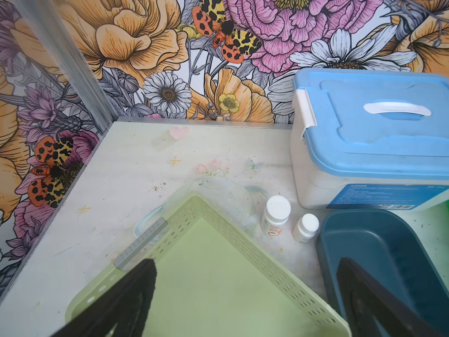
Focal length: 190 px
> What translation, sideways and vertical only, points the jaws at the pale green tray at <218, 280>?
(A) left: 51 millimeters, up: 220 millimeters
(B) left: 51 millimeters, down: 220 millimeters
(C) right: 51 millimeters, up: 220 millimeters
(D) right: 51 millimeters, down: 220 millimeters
B
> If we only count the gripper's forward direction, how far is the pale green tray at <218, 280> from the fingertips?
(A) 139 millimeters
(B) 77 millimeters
A
